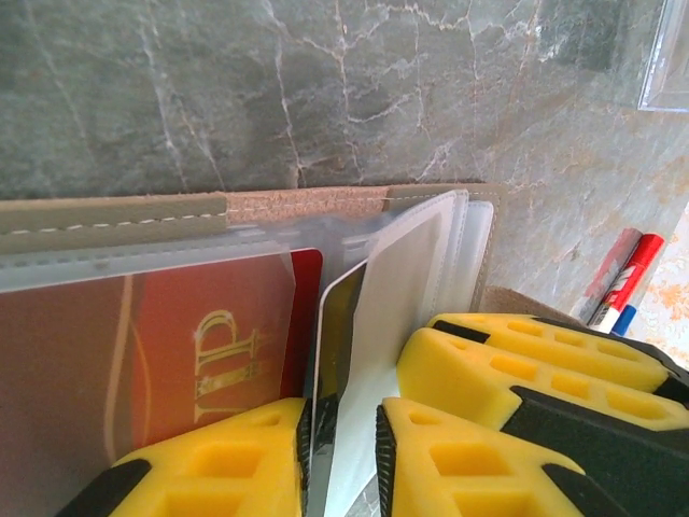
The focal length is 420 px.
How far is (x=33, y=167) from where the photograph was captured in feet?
0.18

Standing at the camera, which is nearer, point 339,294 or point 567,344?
point 339,294

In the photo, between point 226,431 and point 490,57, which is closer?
point 226,431

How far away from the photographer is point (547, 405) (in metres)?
0.08

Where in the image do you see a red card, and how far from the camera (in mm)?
(183, 334), 66 mm

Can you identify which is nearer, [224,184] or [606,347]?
[224,184]

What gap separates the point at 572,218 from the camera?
0.21 meters

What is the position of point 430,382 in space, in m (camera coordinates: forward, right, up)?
(0.106, 0.023, -0.031)

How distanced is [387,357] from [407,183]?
4.7 cm

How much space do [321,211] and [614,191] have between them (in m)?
0.23

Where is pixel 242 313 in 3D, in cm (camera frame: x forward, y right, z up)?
(7.2, -1.6, -0.9)

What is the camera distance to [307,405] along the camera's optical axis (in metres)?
0.09

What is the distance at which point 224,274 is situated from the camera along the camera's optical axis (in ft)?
0.22

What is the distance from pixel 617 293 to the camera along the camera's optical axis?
1.112 ft

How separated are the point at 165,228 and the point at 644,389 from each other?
0.389 feet

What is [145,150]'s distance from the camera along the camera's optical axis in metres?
0.06

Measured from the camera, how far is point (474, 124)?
0.388ft

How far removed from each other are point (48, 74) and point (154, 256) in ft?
0.09
